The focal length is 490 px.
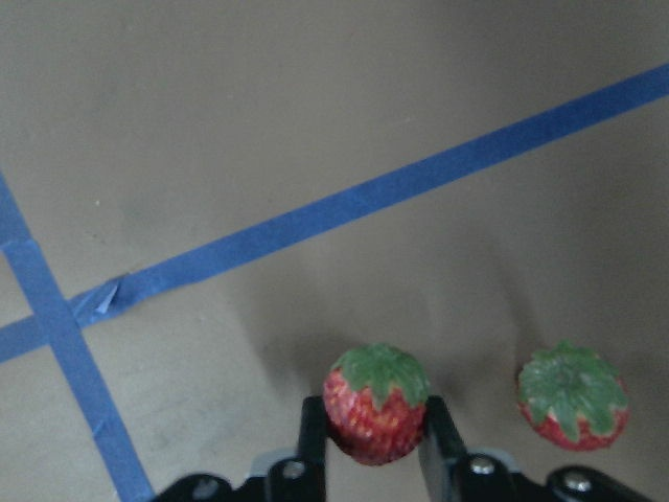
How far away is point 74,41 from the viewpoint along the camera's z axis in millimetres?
139

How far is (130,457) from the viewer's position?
15.4cm

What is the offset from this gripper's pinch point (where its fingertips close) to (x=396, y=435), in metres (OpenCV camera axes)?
(0.005, -0.007, -0.025)

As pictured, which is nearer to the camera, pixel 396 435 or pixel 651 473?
pixel 396 435

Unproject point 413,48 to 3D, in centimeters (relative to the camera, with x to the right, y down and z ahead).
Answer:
(2.4, -6.3, 15.0)

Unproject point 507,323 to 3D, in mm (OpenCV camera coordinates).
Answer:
(58, 24, 163)

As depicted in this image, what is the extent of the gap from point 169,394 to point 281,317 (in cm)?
4.3

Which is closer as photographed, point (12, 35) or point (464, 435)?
point (12, 35)

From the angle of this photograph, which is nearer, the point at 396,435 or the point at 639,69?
the point at 396,435

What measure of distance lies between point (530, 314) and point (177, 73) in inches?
5.36

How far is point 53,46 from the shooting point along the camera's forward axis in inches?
5.47

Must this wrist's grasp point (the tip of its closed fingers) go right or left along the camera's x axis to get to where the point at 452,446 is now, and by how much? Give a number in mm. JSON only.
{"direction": "right", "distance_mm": 18}

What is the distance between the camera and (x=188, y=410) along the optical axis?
0.154 meters

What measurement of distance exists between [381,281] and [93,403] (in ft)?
0.321

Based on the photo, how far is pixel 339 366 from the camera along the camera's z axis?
0.481 feet

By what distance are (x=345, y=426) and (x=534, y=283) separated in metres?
0.079

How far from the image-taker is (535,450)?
170 mm

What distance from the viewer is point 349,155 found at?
0.497ft

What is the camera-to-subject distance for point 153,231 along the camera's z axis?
0.147 m

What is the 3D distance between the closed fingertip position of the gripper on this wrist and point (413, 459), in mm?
19

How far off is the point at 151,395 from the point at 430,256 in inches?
3.90

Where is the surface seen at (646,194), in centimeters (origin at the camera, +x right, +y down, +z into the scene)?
(10.5, -2.0, 16.4)

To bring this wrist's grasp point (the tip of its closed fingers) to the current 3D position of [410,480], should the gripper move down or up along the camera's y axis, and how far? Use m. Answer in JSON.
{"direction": "down", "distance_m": 0.020}

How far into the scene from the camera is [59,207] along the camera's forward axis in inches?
5.66

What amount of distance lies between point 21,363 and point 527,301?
0.162 m
